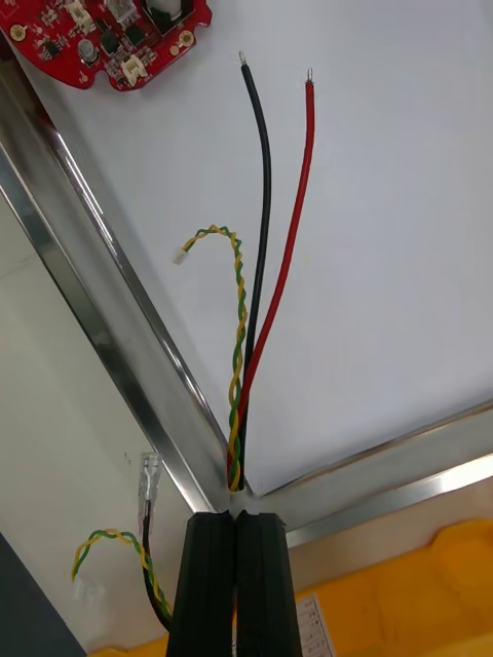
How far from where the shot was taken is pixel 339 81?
17.4 cm

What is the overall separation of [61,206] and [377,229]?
0.472 feet

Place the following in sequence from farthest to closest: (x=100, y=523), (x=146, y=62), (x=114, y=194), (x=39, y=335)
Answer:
(x=100, y=523) > (x=39, y=335) > (x=114, y=194) > (x=146, y=62)

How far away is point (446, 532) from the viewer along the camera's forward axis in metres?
0.226

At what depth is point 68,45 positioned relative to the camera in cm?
16.4

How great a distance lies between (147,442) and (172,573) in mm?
91

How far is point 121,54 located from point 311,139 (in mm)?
87

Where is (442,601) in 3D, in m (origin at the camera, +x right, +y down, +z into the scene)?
(0.101, 0.135, 0.198)

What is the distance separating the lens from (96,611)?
26.1 cm

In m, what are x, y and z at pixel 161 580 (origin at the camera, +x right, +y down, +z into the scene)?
(-0.048, 0.158, 0.251)

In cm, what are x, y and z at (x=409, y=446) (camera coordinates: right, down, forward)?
(8.8, 6.0, 20.7)

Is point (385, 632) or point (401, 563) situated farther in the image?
point (401, 563)

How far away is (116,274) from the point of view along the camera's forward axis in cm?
20.0

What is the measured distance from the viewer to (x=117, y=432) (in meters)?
0.227

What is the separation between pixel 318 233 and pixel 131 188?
9.1cm

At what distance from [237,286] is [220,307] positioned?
1.3 cm

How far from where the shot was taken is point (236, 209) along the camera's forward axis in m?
0.190

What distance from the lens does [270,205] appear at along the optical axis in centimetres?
18.8

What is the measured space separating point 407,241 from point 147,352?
0.442ft

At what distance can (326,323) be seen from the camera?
20.1 cm

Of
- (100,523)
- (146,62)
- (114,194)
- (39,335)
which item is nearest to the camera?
(146,62)

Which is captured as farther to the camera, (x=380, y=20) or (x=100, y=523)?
(x=100, y=523)
